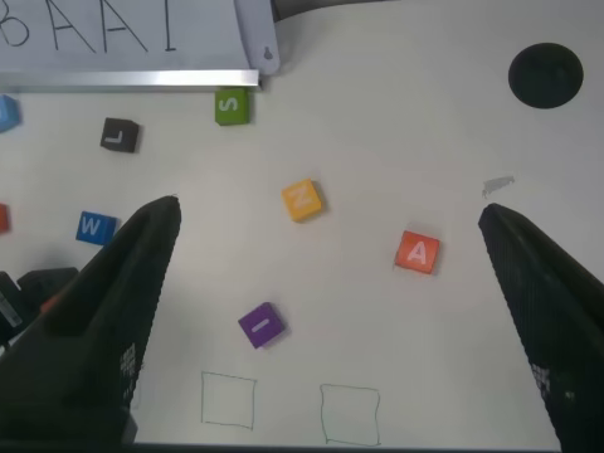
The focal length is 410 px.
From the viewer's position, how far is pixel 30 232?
0.423 metres

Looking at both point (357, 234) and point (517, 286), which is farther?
point (357, 234)

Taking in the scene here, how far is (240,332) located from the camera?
373 mm

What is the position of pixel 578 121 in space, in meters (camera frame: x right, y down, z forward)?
(0.233, -0.089, 0.345)

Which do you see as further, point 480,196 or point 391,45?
point 391,45

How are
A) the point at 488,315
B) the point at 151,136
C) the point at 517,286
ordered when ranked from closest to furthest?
the point at 517,286 < the point at 488,315 < the point at 151,136

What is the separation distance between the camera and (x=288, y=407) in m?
0.358

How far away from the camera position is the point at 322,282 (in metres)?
0.366

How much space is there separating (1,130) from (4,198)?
75mm

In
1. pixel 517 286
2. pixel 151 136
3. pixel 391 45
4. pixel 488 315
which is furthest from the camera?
pixel 151 136

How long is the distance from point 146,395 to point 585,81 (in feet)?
1.581

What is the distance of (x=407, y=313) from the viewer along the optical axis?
35.1cm

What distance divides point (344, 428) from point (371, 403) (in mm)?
33

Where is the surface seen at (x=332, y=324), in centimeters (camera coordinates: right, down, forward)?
(2.7, 8.6, 36.0)

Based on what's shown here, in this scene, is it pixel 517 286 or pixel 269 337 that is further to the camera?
pixel 269 337

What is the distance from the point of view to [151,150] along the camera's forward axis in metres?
0.409

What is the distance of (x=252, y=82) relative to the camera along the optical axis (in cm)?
38.2

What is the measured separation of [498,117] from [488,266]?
0.424 feet

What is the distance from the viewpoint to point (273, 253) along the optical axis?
37.6 centimetres

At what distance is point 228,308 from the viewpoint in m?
0.377

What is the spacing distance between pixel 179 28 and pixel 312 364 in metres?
0.318

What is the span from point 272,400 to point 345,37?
1.123 ft

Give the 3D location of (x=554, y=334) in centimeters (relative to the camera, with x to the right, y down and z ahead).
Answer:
(5.2, 2.2, 8.5)
